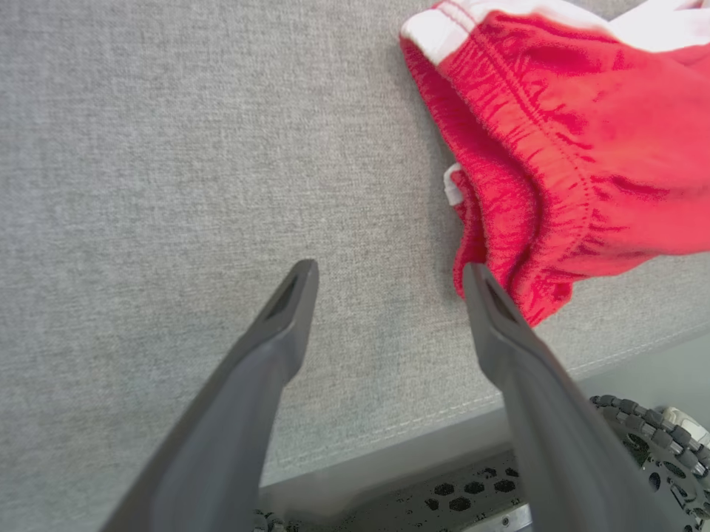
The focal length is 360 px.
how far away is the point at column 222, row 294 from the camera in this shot Roughly 122 mm.
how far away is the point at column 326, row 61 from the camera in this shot Roughly 129 mm.
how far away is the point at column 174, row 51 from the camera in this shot Roughly 114 mm.
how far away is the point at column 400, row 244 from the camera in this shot Roughly 141 mm.
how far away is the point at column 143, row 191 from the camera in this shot Roughly 113 mm.
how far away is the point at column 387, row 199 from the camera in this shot Roughly 138 mm.
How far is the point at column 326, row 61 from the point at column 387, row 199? Roughly 55 mm.
